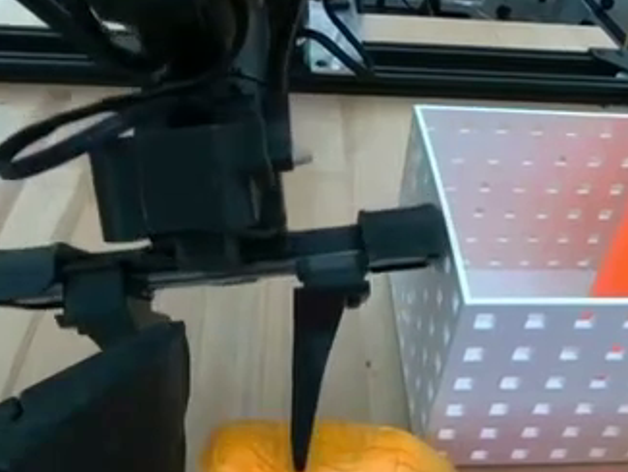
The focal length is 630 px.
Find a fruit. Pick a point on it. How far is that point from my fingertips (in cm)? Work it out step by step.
Where the fingertips would meet: at (413, 343), depth ~ 10.9 cm
Fruit: at (379, 463), depth ~ 25.3 cm
Ahead = object depth - fingertip depth = 25.3 - 10.9 = 14.4 cm
Right of the fingertips ~ 0.0 cm
Down from the fingertips ~ 7.3 cm
Total distance = sqrt(ahead**2 + right**2 + down**2) = sqrt(14.4**2 + 0.0**2 + 7.3**2) = 16.1 cm
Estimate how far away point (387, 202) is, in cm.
46.7
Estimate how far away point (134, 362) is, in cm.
8.6
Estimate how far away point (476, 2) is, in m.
2.16
